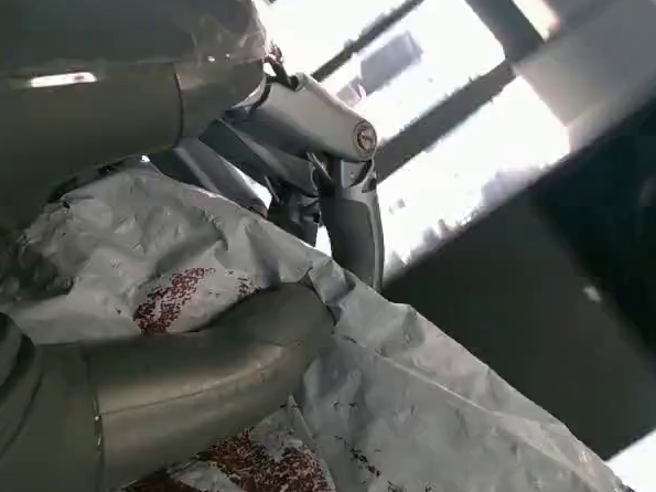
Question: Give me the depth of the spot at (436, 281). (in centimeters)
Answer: 25.9 cm

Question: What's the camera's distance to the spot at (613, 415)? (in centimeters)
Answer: 24.2 cm

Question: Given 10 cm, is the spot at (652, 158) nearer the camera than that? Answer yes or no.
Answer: no

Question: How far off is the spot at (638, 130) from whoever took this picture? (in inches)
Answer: 9.4 in

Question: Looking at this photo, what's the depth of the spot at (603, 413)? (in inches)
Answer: 9.5 in

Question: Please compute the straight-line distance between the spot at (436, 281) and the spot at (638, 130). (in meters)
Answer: 0.129 m

